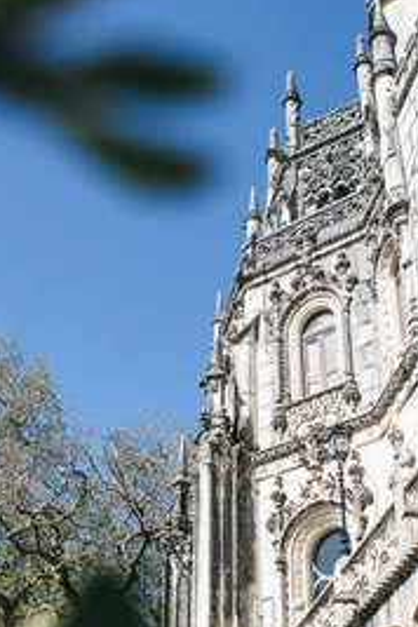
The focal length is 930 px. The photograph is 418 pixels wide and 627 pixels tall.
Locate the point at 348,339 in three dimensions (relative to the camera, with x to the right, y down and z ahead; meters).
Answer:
(3.92, 0.73, 25.99)

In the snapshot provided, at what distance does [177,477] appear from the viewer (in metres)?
28.3

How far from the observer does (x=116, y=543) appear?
2818cm

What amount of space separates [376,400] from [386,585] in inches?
433

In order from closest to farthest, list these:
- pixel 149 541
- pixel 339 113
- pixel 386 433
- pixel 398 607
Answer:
pixel 398 607 → pixel 386 433 → pixel 149 541 → pixel 339 113

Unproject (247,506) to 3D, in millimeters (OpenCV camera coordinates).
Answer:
(1036, 5192, 24824)

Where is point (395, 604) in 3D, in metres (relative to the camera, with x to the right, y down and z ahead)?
(2.59, 4.05, 12.49)

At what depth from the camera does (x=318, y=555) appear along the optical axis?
76.9 ft

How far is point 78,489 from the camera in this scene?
26.6 m

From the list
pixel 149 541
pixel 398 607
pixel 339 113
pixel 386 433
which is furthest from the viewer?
pixel 339 113

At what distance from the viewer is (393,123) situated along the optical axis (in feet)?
81.6

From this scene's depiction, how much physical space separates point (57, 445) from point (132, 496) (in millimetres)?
4384

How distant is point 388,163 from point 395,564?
14054mm

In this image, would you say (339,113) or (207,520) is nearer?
(207,520)

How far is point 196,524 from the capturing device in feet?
83.1

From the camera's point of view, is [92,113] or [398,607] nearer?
[92,113]

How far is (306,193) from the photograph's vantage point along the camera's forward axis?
32927mm

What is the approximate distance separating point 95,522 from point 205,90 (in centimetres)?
2766

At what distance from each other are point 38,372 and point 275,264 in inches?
308

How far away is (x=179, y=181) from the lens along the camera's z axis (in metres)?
0.74

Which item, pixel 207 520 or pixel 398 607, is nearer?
pixel 398 607

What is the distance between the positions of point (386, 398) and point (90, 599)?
73.0ft

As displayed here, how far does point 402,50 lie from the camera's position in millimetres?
26237
